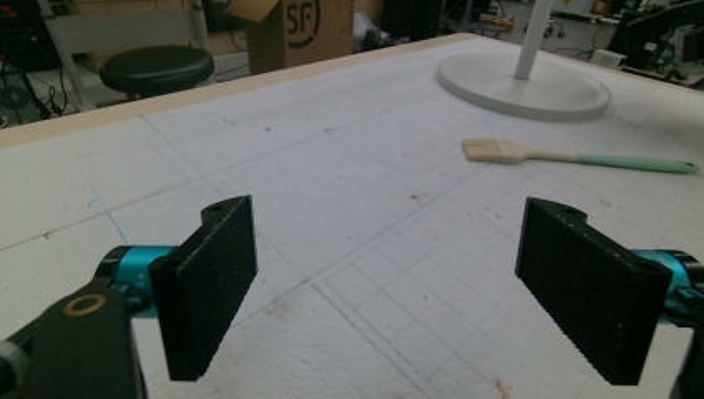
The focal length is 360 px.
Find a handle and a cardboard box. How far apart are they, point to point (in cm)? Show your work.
Handle: pixel (646, 163), depth ≈ 31.1 cm
Cardboard box: pixel (299, 29), depth ≈ 167.0 cm
Gap across the image ≈ 91.1 cm
Depth gap = 167.0 - 31.1 = 135.9 cm
Distance = √(gap across the image² + depth gap²) = √(91.1² + 135.9²) = 163.6 cm
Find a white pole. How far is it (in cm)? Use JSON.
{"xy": [528, 55], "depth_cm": 43.8}
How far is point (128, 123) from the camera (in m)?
0.32
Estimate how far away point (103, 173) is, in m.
0.26
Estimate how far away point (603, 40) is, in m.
3.33
